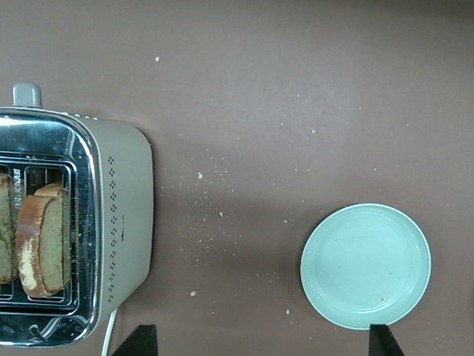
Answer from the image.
finger-to-toaster at 101,160 gap	0.288 metres
closest to fingertips between the slice at 2,265 and the plate at 365,259	the slice
